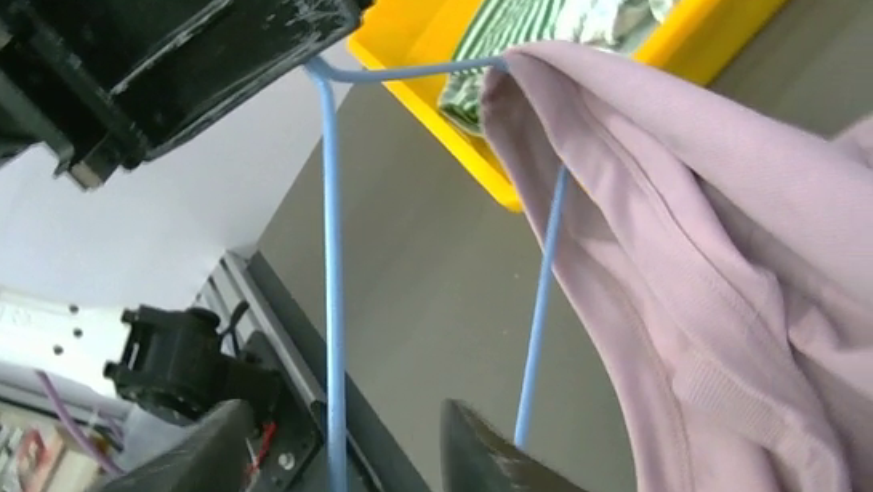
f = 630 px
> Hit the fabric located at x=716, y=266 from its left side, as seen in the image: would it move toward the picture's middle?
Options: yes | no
no
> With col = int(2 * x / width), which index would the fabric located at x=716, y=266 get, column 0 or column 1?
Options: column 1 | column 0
column 1
